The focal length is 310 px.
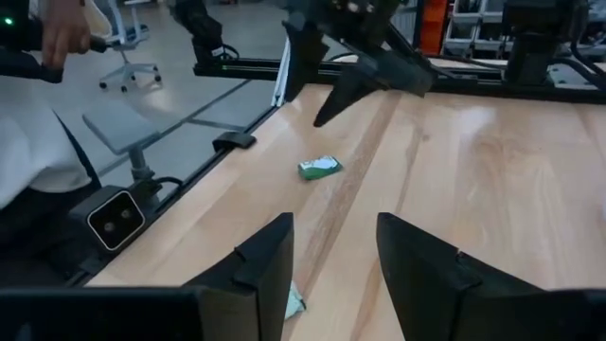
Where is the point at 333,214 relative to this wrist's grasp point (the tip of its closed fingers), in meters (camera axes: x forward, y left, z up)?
(0.192, -0.019, -0.023)

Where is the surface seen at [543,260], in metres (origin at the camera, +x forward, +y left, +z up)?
(0.238, -0.188, -0.069)

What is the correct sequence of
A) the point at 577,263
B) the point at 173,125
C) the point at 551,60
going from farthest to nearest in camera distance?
the point at 173,125, the point at 551,60, the point at 577,263

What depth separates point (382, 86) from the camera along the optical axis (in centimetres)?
25.1

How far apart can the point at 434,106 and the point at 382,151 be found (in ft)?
0.49

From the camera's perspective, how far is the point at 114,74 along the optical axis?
2939 millimetres

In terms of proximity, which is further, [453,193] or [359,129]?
[359,129]

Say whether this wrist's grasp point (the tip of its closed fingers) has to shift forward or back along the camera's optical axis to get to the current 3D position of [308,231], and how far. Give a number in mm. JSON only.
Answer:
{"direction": "forward", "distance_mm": 177}

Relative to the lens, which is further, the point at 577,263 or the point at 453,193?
the point at 453,193

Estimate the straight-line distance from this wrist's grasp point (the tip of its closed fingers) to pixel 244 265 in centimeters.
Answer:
4.8

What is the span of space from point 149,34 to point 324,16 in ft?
13.99

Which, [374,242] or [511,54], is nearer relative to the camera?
[374,242]

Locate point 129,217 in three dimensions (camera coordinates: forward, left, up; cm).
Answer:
(28.9, 16.6, -4.3)

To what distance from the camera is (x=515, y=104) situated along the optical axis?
445 mm

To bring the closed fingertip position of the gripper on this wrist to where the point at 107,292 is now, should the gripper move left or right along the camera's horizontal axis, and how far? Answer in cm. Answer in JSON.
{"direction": "left", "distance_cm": 3.3}

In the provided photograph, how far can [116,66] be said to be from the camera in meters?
3.03

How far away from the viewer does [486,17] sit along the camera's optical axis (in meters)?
1.66

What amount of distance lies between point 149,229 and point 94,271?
2.26 inches

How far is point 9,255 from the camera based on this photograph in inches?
14.64

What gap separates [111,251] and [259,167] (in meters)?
0.18

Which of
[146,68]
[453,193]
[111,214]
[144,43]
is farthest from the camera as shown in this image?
[144,43]

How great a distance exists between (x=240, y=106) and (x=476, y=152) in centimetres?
218.3

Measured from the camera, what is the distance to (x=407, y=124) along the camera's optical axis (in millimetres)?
428

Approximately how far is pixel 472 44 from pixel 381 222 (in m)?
2.06

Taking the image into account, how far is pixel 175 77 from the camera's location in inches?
120.20

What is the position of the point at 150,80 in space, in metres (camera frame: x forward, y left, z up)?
(3.051, 1.543, 0.914)

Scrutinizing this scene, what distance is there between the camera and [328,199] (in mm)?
320
